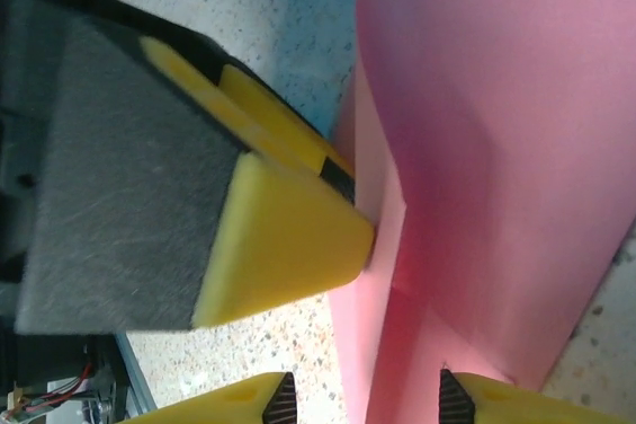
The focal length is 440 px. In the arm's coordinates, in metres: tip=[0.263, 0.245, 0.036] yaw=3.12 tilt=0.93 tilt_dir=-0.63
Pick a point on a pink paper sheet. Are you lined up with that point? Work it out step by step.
Pink paper sheet: at (536, 85)
Going straight down, the gripper lands at: (455, 365)
Error right in the picture ~ 0.024 m
Error up in the picture ~ 0.066 m
Picture right, in the arm's axes = (cos(yaw), sin(yaw)) = (cos(3.12), sin(3.12)) = (-1.000, 0.022)
Picture up, in the arm's axes = (-sin(yaw), cos(yaw)) = (-0.022, -1.000)
Move = error right * picture right + error up * picture up = 0.024 * (-1.000, 0.022) + 0.066 * (-0.022, -1.000) = (-0.025, -0.065) m
Goal = tip + move = (0.263, 0.245) + (-0.025, -0.065) = (0.238, 0.180) m
Distance to move = sqrt((-0.025)**2 + (-0.065)**2) = 0.070 m
Lined up (within 0.02 m)? 0.070 >= 0.02, so no
